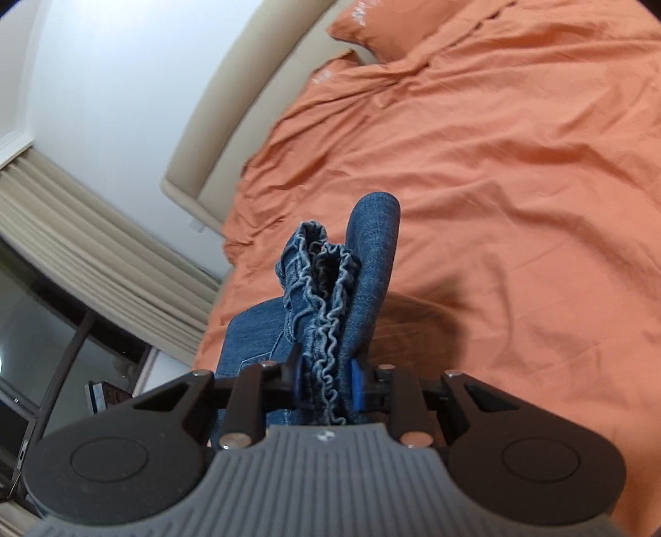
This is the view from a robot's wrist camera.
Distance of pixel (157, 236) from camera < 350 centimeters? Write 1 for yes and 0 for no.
1

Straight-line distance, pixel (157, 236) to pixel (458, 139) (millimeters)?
My estimate is 2048 millimeters.

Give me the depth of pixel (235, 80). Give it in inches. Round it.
Maybe 43 inches.

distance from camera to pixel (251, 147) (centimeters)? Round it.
About 128 centimeters from the camera.

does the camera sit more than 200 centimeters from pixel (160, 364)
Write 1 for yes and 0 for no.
0

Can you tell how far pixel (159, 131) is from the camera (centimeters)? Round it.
Its depth is about 136 centimeters.

